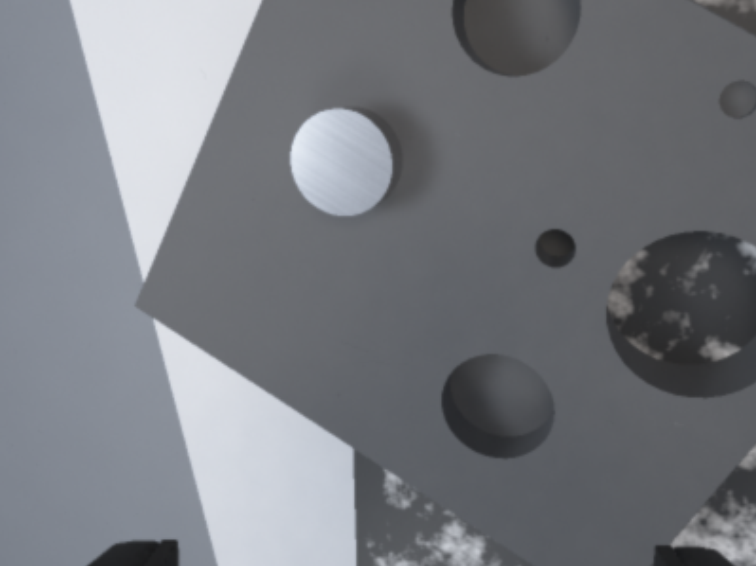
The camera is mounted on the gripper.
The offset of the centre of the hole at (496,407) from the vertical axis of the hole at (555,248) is 6 cm.
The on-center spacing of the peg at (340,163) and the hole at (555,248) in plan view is 7 cm.
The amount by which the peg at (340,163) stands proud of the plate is 1 cm.
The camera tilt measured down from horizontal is 64°.
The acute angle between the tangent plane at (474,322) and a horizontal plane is 0°.
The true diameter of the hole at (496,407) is 4 cm.
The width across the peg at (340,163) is 3 cm.
